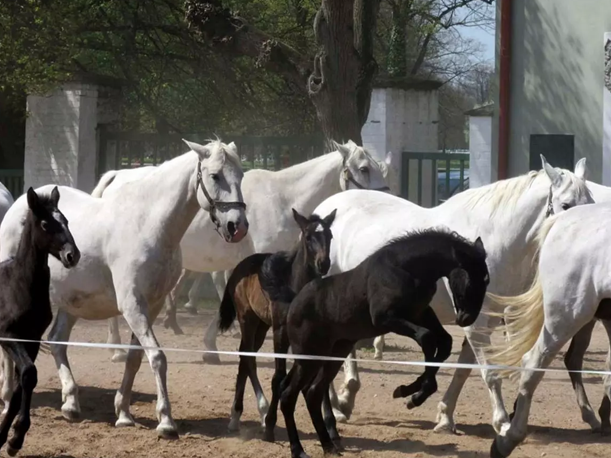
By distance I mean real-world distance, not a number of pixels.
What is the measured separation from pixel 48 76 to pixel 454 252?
2106 cm

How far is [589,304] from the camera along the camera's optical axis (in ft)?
41.3

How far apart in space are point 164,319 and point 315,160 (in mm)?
4808

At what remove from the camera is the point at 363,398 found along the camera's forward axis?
17906 mm

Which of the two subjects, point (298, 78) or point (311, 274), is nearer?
point (311, 274)

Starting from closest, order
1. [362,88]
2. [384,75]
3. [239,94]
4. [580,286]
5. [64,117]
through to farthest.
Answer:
[580,286] < [362,88] < [64,117] < [239,94] < [384,75]

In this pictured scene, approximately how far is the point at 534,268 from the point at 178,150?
18.1m

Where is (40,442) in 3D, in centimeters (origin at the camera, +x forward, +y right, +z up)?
(1459, -166, -135)

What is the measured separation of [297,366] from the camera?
13.5 meters

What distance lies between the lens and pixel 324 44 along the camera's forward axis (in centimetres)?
2674

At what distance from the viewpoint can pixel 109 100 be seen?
34.1 metres

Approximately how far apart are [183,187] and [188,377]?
4411mm

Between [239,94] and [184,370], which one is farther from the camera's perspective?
[239,94]

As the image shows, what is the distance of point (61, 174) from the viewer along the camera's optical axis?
32.9m

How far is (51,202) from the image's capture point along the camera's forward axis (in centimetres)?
1352

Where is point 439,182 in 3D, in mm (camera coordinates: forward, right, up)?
(33129, 1919, 666)

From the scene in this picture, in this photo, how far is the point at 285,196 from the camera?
2116 cm

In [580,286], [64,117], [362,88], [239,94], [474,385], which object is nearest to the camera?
[580,286]

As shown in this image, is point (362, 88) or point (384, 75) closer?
point (362, 88)

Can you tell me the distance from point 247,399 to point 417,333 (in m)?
5.75

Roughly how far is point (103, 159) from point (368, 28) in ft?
22.0

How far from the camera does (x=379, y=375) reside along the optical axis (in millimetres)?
20075

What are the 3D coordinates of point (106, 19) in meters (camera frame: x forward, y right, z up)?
(39.95, -3.44, 3.62)
